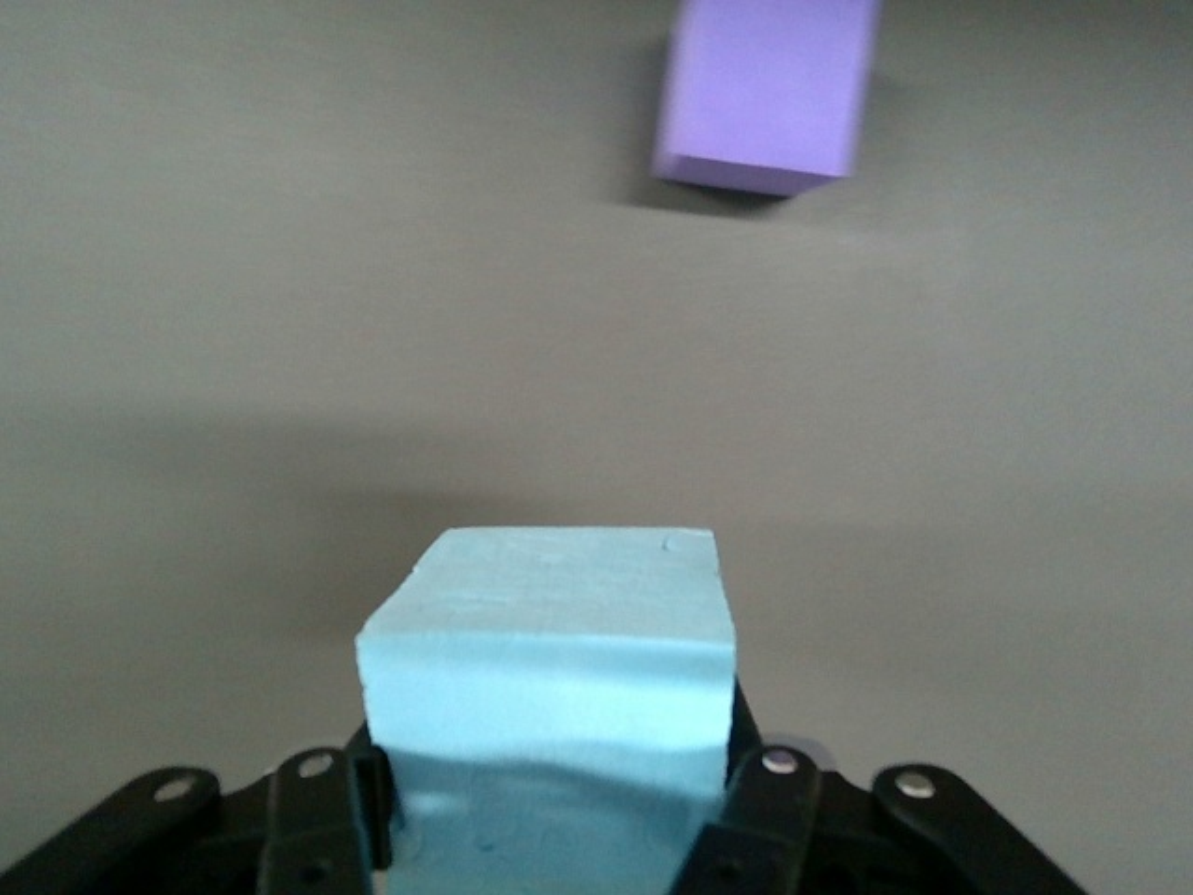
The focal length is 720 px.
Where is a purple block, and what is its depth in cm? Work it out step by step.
Location: (765, 92)
Edge pixels: (668, 74), (861, 103)
Size in pixels = sqrt((861 - 668)**2 + (103 - 74)**2) = 195 px
Real size ~ 6.8 cm
Distance = focal length * real size / size in pixels = 720 * 6.8 / 195 = 25.1 cm
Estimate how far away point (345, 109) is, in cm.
29.8
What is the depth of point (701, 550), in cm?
16.2
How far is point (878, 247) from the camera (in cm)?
31.6
